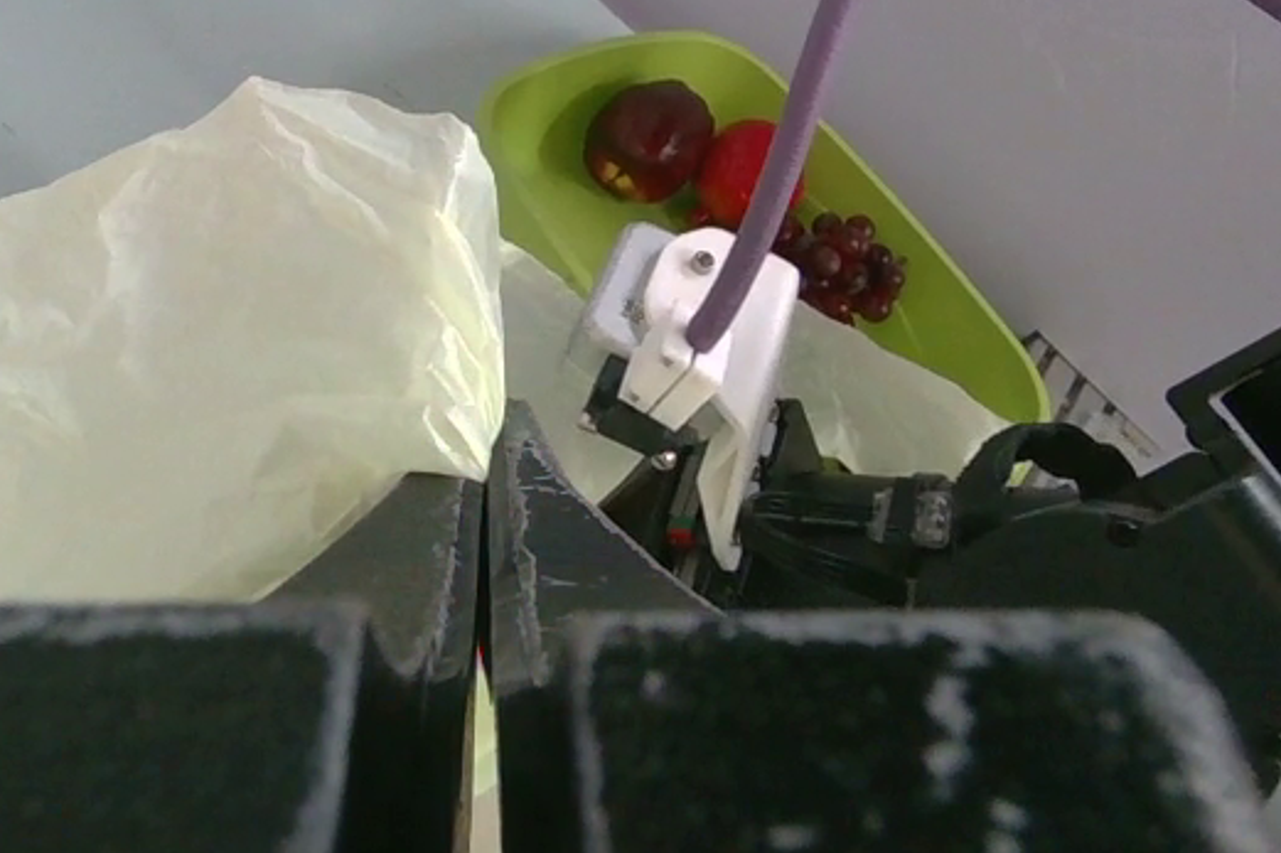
Question: With respect to the camera, is the red fruit at pixel (650, 129) moved farther or closer when it's brought to the thin cream printed plastic bag at pixel (185, 342)? Format: JSON
Answer: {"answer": "closer"}

Question: Which horizontal direction does the red fruit at pixel (650, 129) take toward the thin cream printed plastic bag at pixel (185, 342) in this image, right or left? Format: JSON
Answer: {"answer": "left"}

Question: Fingers open to 3.9 cm. Is the red fruit at pixel (650, 129) too wide for them? Format: JSON
Answer: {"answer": true}

Question: To get to the red fruit at pixel (650, 129), what vertical direction in the photo does the thin cream printed plastic bag at pixel (185, 342) need to move in? Format: JSON
Answer: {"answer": "up"}

